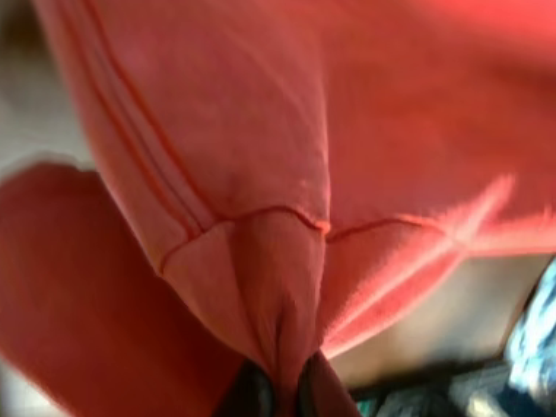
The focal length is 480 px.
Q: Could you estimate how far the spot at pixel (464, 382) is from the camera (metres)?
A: 0.65 metres.
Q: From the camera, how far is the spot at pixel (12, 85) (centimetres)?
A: 24 centimetres.
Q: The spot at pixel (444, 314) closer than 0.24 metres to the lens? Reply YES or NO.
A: NO.
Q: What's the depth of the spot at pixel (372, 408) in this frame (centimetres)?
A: 55 centimetres.
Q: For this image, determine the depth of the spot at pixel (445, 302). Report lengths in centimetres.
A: 56 centimetres.
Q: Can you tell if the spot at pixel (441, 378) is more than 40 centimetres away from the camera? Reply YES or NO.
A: YES.
